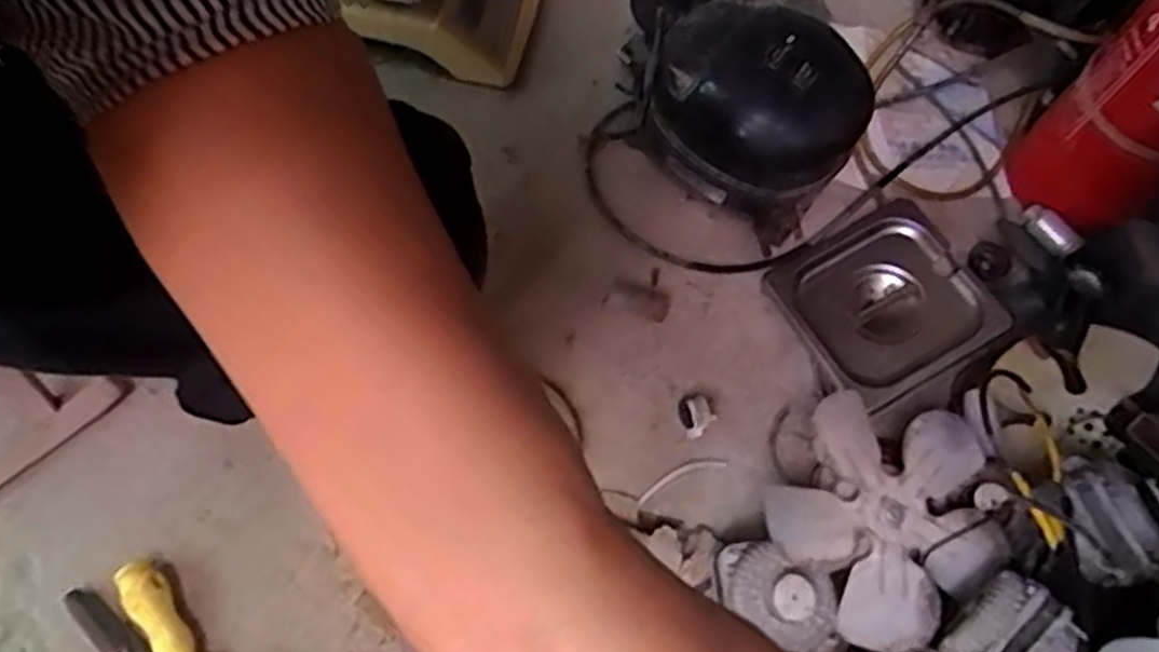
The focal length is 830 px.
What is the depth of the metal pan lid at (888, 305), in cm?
75.8
